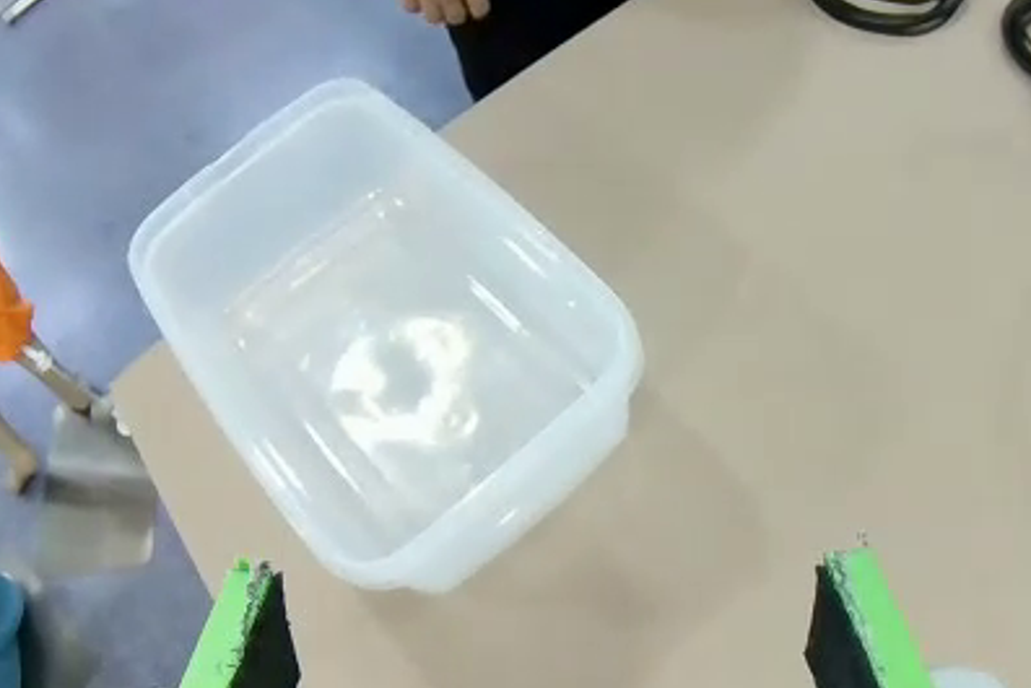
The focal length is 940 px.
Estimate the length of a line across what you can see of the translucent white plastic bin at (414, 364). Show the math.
Actual size ≈ 21.2 cm
Opposite edges: (239, 448), (533, 221)
Size in the image = √((533 - 239)² + (448 - 221)²) = 371 px
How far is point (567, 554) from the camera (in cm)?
55.8
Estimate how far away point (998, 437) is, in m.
0.534
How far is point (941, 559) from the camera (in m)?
0.507
